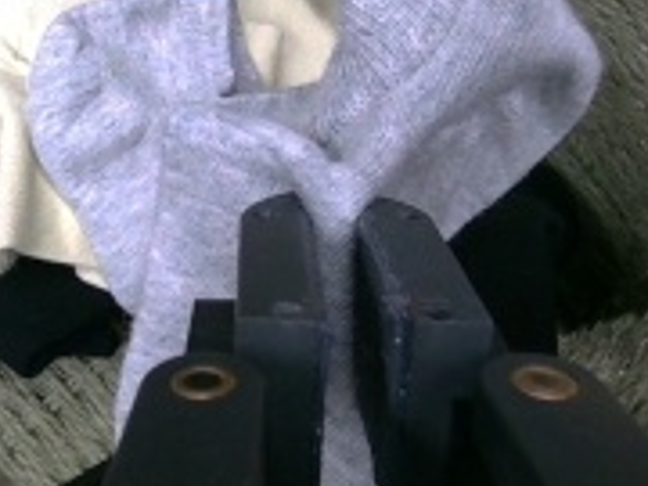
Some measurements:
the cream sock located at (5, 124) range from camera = 0.213 m
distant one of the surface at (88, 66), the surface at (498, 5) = the surface at (88, 66)
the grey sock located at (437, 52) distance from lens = 0.118 m
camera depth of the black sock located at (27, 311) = 0.217 m
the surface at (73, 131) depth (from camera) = 0.204 m
